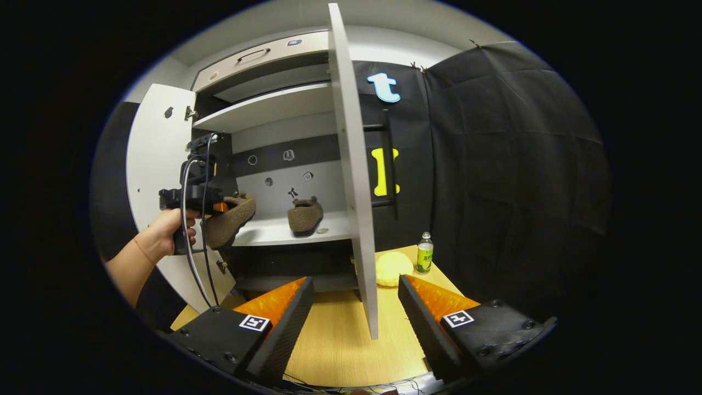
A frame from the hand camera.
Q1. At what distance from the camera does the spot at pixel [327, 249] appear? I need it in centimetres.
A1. I'd estimate 72.0 cm.

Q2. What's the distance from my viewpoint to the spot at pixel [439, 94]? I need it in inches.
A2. The depth is 35.5 in.

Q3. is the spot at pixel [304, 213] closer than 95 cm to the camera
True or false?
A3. true

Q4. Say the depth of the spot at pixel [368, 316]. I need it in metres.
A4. I'd say 0.236 m.

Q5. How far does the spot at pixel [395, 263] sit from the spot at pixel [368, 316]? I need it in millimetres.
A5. Estimated: 499 mm.

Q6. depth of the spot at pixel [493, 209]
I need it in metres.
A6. 0.695 m.

